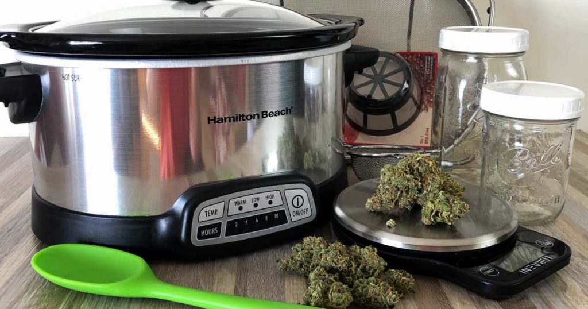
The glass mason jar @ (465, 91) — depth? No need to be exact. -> around 89 centimetres
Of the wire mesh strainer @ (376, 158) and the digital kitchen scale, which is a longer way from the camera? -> the wire mesh strainer
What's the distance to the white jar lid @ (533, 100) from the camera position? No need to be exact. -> around 72 centimetres
